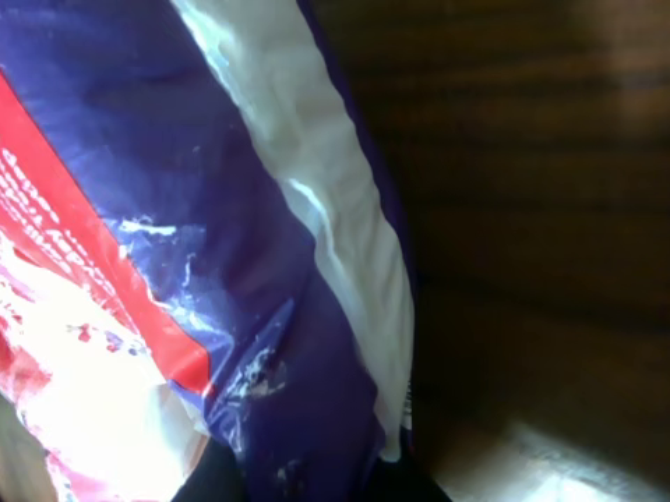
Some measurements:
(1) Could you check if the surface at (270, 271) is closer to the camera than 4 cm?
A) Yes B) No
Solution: B
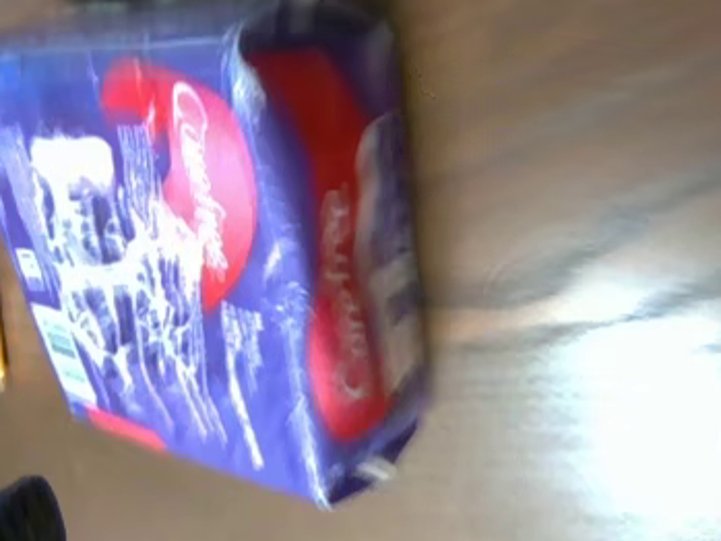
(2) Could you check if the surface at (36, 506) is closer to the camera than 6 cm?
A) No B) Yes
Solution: A
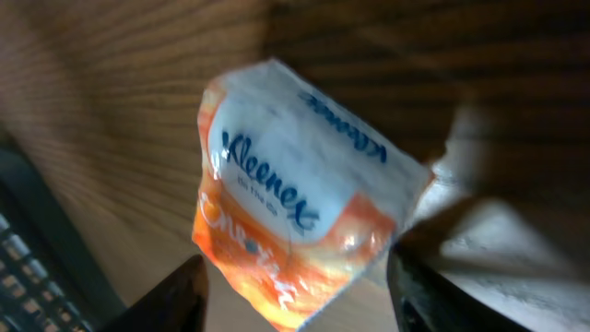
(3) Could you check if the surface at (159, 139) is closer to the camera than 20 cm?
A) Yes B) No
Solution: A
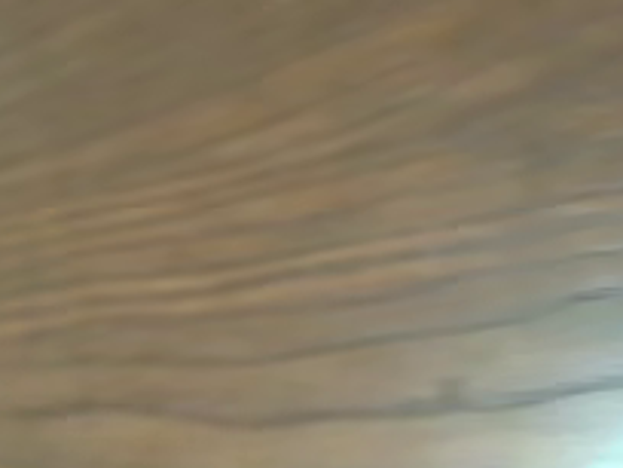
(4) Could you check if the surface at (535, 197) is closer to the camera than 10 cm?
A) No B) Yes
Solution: A
